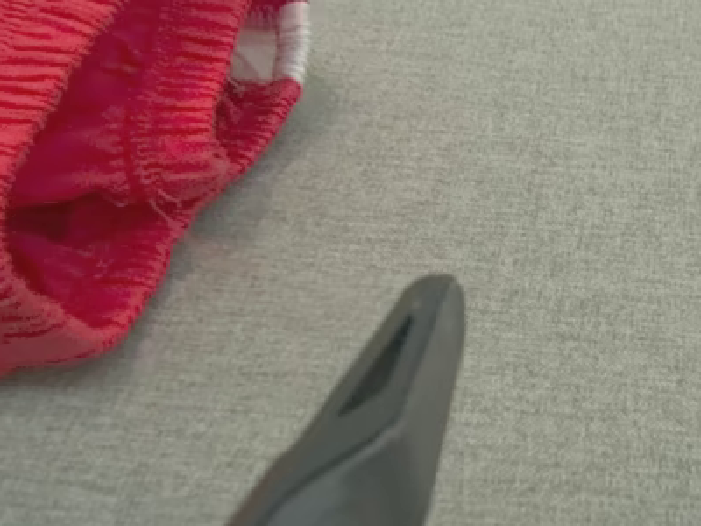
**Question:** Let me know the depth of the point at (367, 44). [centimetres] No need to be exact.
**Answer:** About 27 cm.

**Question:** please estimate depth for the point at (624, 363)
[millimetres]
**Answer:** About 172 mm.

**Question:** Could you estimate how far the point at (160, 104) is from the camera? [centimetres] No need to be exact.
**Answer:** About 20 cm.

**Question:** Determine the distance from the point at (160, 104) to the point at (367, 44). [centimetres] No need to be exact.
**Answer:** About 9 cm.

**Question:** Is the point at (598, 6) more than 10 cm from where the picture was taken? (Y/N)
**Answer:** Y.

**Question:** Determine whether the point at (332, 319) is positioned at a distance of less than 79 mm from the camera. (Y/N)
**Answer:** N.

